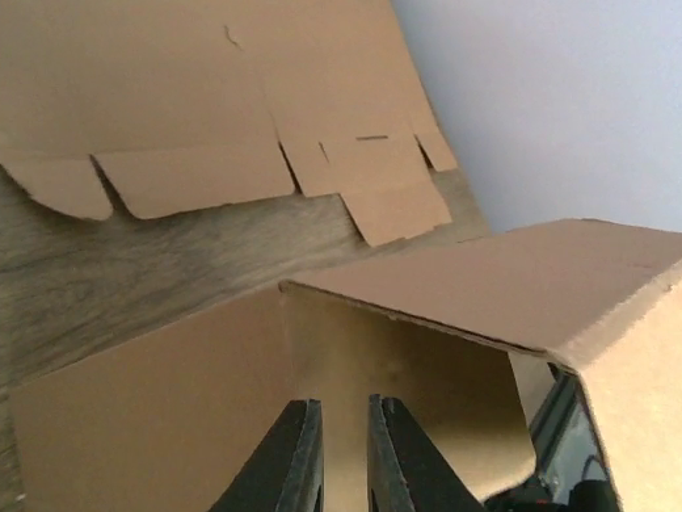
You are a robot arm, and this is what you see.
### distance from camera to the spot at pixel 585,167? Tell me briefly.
Depth: 27.2 in.

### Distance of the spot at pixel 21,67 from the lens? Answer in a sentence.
Its depth is about 13.6 in.

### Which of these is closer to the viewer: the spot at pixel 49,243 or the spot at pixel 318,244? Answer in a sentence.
It's the spot at pixel 49,243.

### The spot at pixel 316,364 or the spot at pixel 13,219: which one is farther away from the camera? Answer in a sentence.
The spot at pixel 13,219 is the farther one.

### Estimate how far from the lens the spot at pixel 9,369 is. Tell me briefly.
Maybe 11.7 in.

